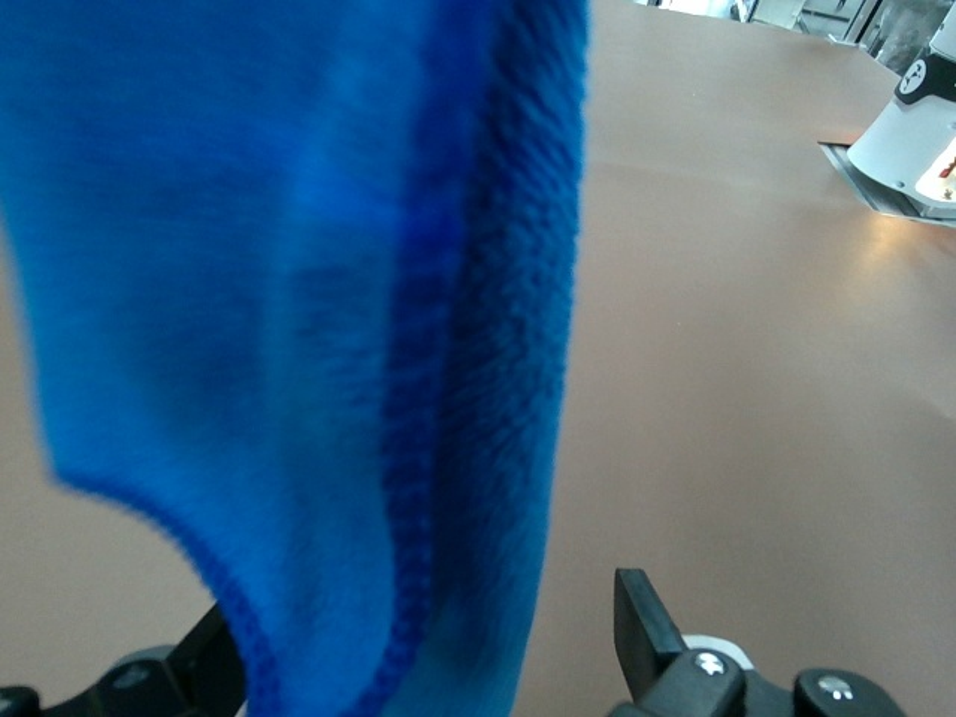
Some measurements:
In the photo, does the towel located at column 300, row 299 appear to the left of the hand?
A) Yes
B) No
A)
